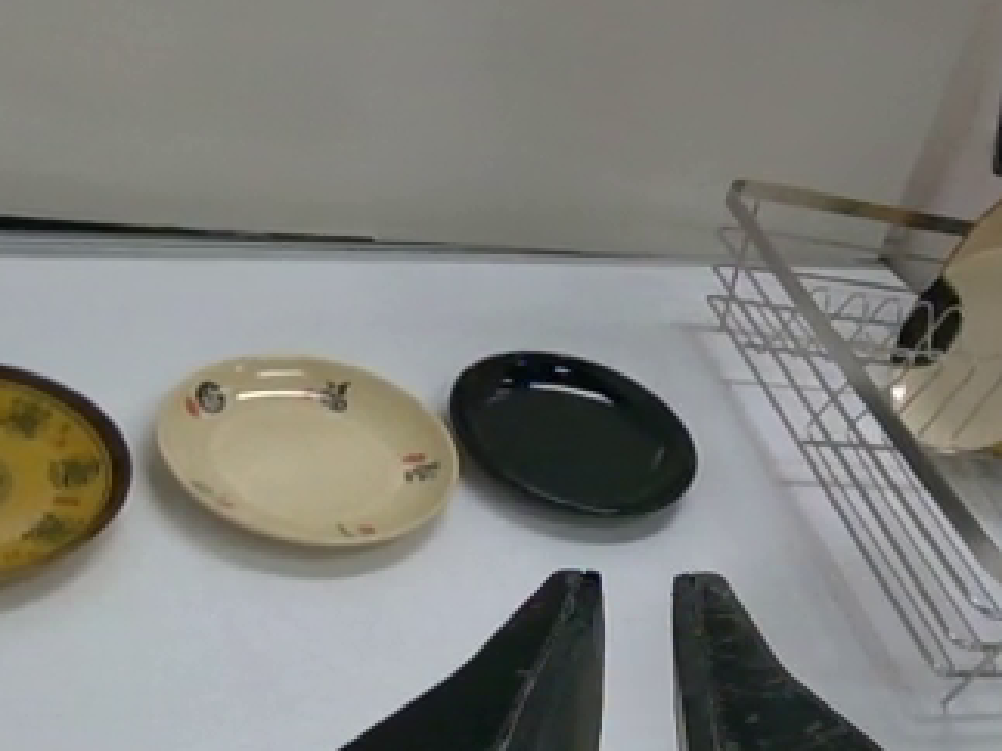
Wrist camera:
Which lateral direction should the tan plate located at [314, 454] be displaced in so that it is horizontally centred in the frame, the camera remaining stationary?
right

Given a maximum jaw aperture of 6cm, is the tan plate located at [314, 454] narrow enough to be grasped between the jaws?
No.

